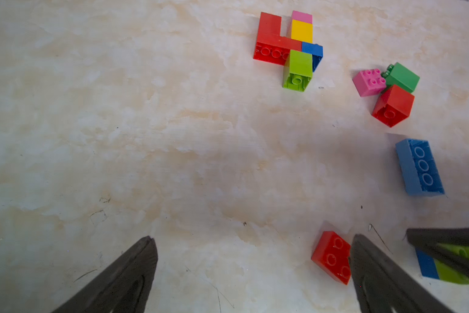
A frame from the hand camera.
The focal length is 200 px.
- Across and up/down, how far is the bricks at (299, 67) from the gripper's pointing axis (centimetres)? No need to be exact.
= right: 6 and up: 4
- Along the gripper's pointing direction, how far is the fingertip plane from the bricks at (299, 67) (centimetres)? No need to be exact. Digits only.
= 21
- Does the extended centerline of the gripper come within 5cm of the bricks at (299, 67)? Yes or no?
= no
